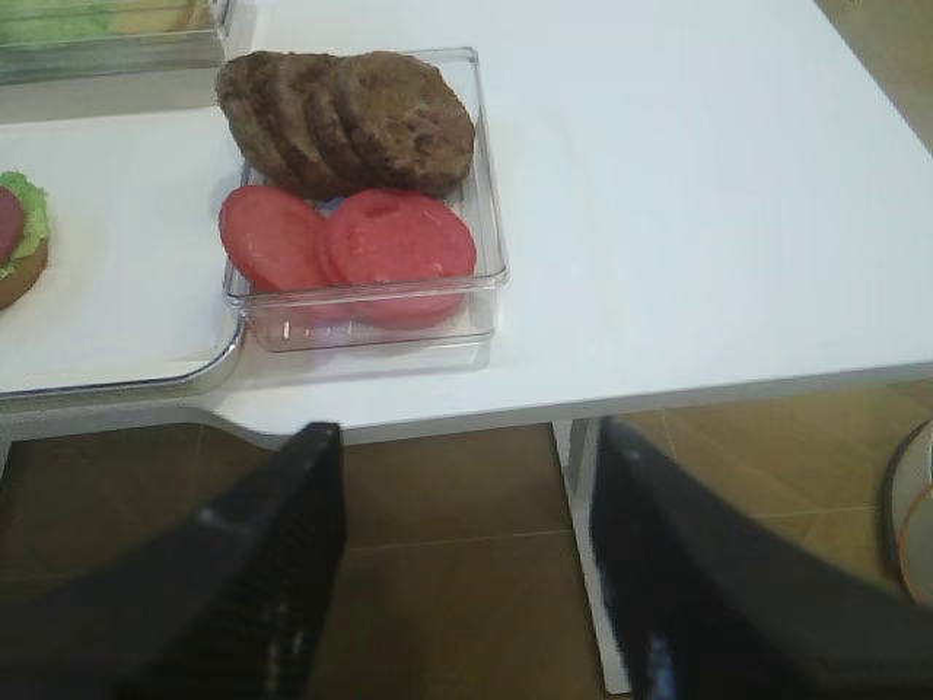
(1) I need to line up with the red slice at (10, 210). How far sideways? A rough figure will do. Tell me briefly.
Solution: From here, 249 mm to the left.
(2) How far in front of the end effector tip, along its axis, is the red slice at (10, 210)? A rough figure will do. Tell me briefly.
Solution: Close to 285 mm.
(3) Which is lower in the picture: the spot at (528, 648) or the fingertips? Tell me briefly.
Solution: In the picture, the spot at (528, 648) appears lower than the fingertips.
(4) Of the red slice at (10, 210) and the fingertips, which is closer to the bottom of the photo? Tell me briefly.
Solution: The fingertips are nearer the bottom of the photo than the red slice at (10, 210).
